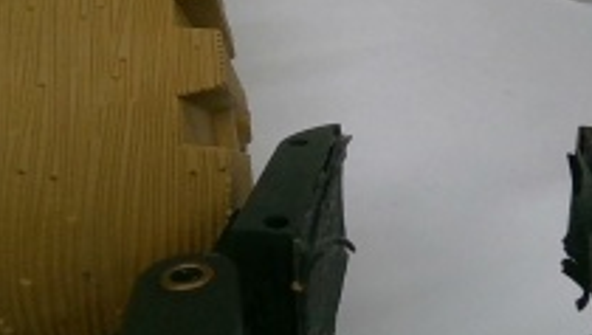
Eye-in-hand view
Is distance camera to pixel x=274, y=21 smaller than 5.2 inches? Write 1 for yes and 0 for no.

0

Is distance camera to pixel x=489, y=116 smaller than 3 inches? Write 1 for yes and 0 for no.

0

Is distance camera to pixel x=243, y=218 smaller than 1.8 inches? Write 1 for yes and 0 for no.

0

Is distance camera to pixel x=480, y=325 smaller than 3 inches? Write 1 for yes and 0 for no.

0

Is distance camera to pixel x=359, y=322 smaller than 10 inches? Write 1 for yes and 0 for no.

1

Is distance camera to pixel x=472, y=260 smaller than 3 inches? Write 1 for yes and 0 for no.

0

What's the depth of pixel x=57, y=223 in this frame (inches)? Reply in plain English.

Pixel x=57, y=223 sits 3.6 inches from the camera.

